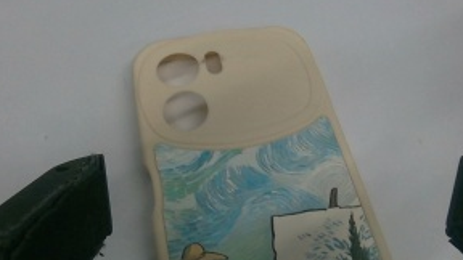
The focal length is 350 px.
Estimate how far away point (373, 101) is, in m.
0.17
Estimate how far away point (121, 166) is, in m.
0.14
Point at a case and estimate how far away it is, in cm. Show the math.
Location: (261, 217)
Edge pixels: (155, 207), (359, 178)
Size in pixels = sqrt((359 - 155)**2 + (207 - 178)**2) = 206 px
Real size ~ 7.9 cm
Distance from the camera = focal length * real size / size in pixels = 350 * 7.9 / 206 = 13.4 cm
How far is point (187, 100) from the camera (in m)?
0.15
